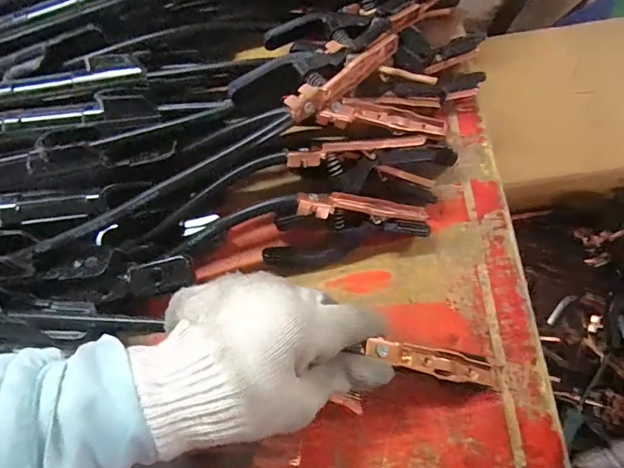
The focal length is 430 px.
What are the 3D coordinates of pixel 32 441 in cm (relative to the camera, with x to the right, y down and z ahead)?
(-11.4, 8.5, 17.6)

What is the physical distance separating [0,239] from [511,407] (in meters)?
0.348

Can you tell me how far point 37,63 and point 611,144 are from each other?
0.545 m

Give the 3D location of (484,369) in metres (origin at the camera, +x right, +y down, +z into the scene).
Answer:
(0.112, 0.088, 0.280)

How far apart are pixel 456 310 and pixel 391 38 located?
0.641 ft

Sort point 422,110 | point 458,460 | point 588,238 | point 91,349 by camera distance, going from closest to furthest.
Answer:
point 91,349, point 458,460, point 422,110, point 588,238

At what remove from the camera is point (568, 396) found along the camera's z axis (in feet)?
1.643

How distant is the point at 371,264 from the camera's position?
1.060 feet

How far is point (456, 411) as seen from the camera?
285mm

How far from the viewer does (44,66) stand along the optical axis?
0.321 meters

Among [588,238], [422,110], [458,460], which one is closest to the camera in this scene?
[458,460]

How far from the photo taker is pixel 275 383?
0.204m

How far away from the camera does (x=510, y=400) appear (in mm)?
288

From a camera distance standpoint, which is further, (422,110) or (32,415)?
(422,110)

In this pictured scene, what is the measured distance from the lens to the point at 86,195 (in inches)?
11.38

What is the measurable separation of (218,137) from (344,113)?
0.090 m

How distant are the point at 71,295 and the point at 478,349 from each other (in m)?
0.275

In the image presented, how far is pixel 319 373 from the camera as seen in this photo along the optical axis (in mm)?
225

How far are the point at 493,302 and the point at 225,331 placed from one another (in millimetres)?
201

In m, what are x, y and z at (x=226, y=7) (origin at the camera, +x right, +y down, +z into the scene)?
(-0.073, -0.194, 0.368)

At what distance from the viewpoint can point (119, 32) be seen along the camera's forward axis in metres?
0.335

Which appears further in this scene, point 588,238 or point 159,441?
point 588,238

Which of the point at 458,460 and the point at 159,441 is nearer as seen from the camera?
the point at 159,441
